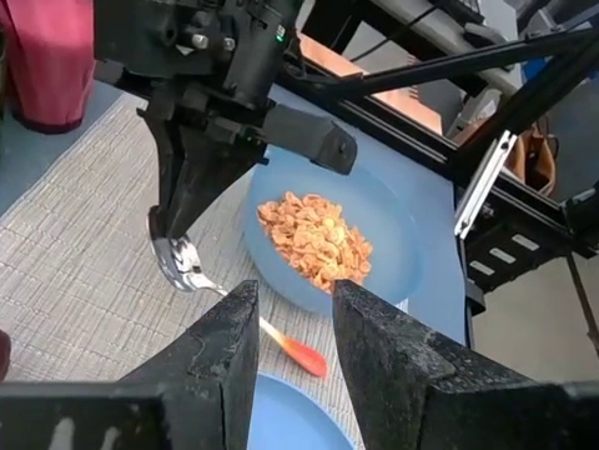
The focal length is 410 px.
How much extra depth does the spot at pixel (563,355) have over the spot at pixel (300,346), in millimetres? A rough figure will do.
1456 mm.
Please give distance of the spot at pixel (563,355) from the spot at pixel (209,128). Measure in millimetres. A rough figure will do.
2031 mm.
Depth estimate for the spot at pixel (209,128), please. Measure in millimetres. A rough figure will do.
228 mm.
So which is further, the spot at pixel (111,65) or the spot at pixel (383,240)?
The spot at pixel (383,240).
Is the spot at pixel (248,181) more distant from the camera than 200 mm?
Yes.
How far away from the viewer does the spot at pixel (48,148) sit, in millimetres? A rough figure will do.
330 mm.
